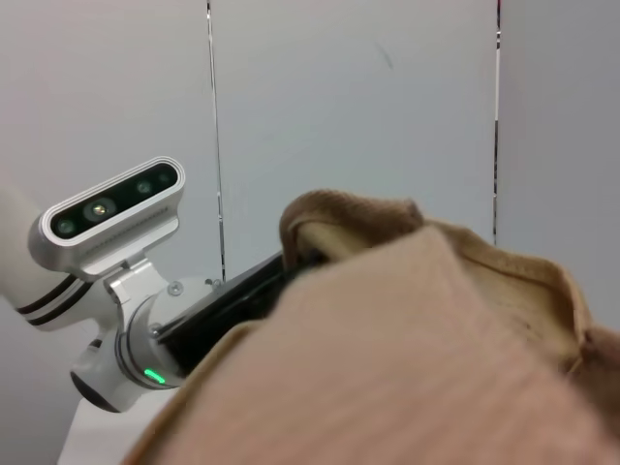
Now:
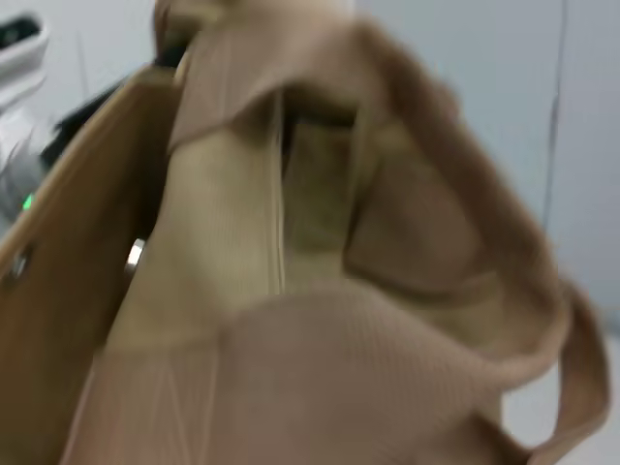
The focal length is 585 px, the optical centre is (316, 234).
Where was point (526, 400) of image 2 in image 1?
out of view
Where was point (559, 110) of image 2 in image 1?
out of view
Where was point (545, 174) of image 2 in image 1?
out of view
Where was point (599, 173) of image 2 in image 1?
out of view
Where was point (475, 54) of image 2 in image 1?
out of view
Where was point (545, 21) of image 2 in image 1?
out of view
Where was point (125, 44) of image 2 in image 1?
[264, 156]
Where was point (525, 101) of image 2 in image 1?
out of view
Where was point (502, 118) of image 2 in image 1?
out of view
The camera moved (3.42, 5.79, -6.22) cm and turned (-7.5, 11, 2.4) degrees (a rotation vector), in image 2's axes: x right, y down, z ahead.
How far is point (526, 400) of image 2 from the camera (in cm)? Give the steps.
Same point in image 1: out of view, so can't triangulate
Depth ≈ 63.2 cm
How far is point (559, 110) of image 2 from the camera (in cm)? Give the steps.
Same point in image 1: out of view, so can't triangulate
Depth ≈ 63.3 cm
